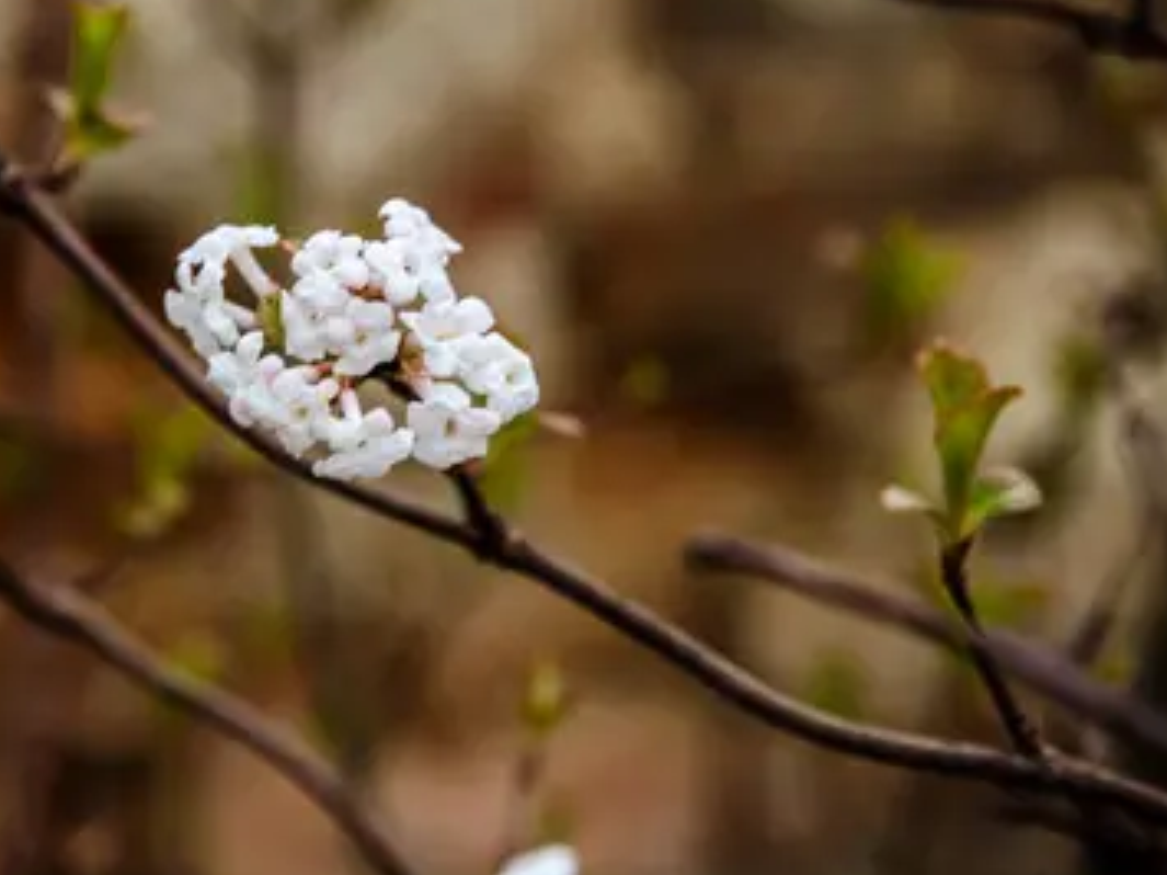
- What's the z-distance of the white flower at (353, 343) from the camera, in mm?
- 468 mm, roughly.
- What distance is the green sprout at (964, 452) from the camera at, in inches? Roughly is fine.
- That's 19 in.
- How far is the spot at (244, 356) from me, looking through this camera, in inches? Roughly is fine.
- It's roughly 19 in from the lens.
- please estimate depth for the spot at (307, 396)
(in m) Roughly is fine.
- Depth: 0.47 m.
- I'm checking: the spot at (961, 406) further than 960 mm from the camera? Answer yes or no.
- No.
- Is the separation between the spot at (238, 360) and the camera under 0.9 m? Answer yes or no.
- Yes.
